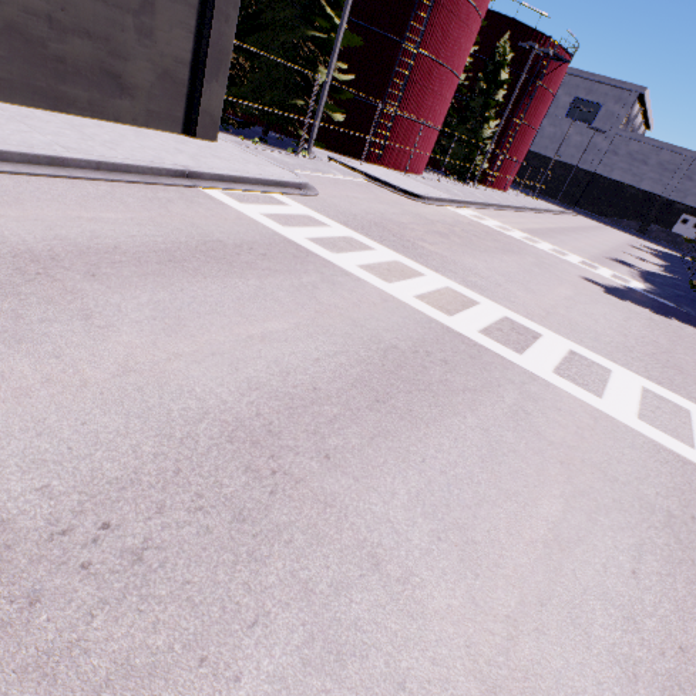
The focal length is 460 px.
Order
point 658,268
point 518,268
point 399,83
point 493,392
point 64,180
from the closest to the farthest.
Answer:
point 493,392 → point 64,180 → point 518,268 → point 399,83 → point 658,268

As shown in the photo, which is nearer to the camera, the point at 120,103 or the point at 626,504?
the point at 626,504

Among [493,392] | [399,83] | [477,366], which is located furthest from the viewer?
[399,83]

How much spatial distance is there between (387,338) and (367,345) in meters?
0.55

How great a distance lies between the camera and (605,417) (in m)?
6.90

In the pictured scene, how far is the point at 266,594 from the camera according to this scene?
8.90 feet

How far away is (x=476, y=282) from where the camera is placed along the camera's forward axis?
1157cm

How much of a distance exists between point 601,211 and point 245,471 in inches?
3234

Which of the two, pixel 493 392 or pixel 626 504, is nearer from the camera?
pixel 626 504

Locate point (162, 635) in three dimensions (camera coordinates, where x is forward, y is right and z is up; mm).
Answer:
(2308, -999, -1553)

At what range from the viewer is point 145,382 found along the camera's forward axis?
13.4 feet

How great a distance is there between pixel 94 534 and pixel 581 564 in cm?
386

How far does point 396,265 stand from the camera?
34.5 ft

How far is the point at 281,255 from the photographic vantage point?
333 inches

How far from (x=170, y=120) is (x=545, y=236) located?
65.6ft

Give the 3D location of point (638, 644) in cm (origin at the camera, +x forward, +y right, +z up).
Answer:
(338, 216, -222)

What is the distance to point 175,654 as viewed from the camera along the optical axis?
7.39 ft

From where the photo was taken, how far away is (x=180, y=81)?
13744 millimetres

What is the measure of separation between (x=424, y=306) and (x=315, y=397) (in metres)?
4.41

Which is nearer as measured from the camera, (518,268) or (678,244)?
(518,268)

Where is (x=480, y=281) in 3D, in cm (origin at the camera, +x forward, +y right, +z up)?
(1185, 332, 164)

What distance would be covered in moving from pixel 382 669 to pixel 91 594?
5.60 feet

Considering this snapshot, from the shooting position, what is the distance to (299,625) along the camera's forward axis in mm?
2612
